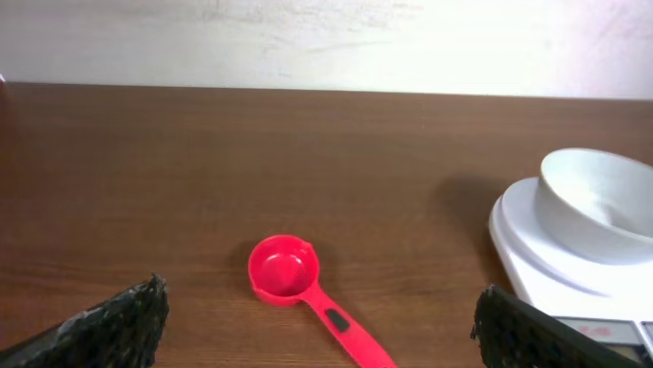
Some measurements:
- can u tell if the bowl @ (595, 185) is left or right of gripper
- Right, I think.
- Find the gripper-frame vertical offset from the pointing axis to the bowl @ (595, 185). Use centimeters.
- The up/down move of the end effector in its own frame that lines it up with the bowl @ (595, 185) is 7.5 cm down.
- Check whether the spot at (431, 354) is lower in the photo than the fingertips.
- Yes.
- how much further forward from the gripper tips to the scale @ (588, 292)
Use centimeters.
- Around 13.5 cm forward.
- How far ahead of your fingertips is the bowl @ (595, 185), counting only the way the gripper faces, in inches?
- Approx. 9.0 in.
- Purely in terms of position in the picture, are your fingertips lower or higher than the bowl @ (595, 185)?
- In the picture, the fingertips appear lower than the bowl @ (595, 185).
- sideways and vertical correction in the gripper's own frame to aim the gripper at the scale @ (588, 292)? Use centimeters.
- Move the gripper 21.8 cm to the right and 12.8 cm down.
